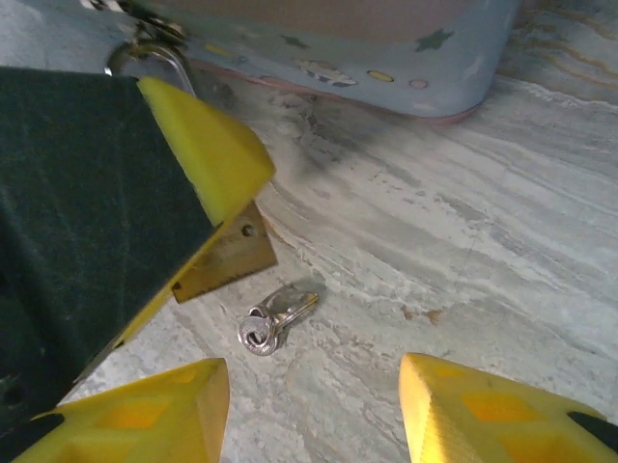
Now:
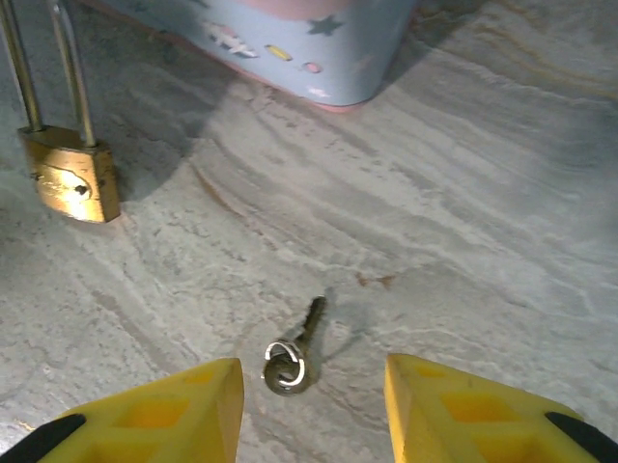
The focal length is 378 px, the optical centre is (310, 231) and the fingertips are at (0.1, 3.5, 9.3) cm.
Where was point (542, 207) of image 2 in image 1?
[614, 239]
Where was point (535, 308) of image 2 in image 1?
[608, 355]
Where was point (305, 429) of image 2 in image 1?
[353, 457]
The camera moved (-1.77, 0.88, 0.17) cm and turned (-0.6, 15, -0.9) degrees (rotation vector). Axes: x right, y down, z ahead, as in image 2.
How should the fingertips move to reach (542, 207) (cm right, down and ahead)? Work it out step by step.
In image 1: (614, 239)
Lens distortion: small
With the camera's turn undone = (614, 239) rotated by (0.6, -15, 0.9) degrees = (477, 237)
Parallax in x = 477 - 542 = -65 px
Pixels from centre = 477 - 310 = 167 px
Depth = (focal length * move right - pixels from centre * move ahead) / parallax = (378 * (-1.77) - 167 * 0.17) / (-65) = (-669.06 - 28.39) / (-65) = -697.45 / (-65) = 10.7 cm
Right of the camera = (x - centre x) * depth / focal length = (542 - 310) * 10.7 / 378 = 6.6 cm
Down from the camera = (y - centre y) * depth / focal length = (207 - 231) * 10.7 / 378 = -0.7 cm
Offset = (right, down, depth) - fingertips = (6.6, -0.7, 10.7) - (0.1, 3.5, 9.3) = (6.5, -4.2, 1.4) cm
Would closing now pinch that exact spot? no
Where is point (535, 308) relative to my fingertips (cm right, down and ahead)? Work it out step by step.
In image 1: (608, 355)
Lens distortion: small
With the camera's turn undone = (608, 355) rotated by (0.6, -15, 0.9) degrees = (470, 336)
Parallax in x = 470 - 535 = -65 px
Pixels from centre = 470 - 310 = 160 px
Depth = (focal length * move right - pixels from centre * move ahead) / parallax = (378 * (-1.77) - 160 * 0.17) / (-65) = (-669.06 - 27.2) / (-65) = -696.26 / (-65) = 10.7 cm
Right of the camera = (x - centre x) * depth / focal length = (535 - 310) * 10.7 / 378 = 6.4 cm
Down from the camera = (y - centre y) * depth / focal length = (308 - 231) * 10.7 / 378 = 2.2 cm
Offset = (right, down, depth) - fingertips = (6.4, 2.2, 10.7) - (0.1, 3.5, 9.3) = (6.3, -1.3, 1.4) cm
Would closing now pinch that exact spot? no
